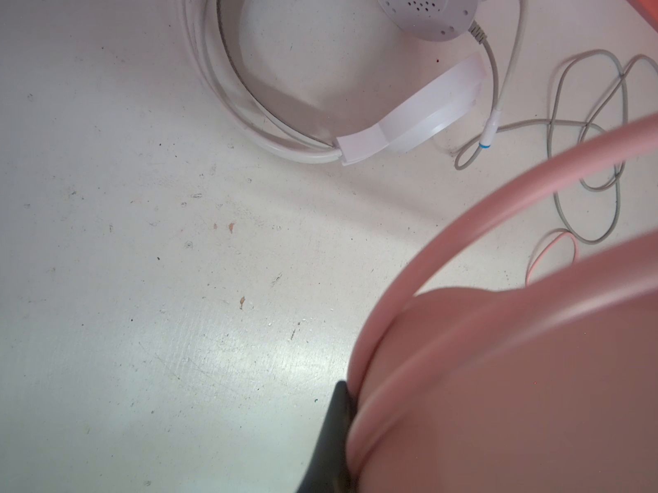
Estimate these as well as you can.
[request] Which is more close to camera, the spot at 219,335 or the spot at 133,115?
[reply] the spot at 133,115
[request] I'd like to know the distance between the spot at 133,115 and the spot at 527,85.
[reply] about 40.4cm
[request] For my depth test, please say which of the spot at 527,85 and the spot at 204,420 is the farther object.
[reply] the spot at 527,85
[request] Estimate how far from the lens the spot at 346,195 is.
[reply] about 27.0cm
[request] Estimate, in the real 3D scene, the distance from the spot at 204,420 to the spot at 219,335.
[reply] about 7.6cm
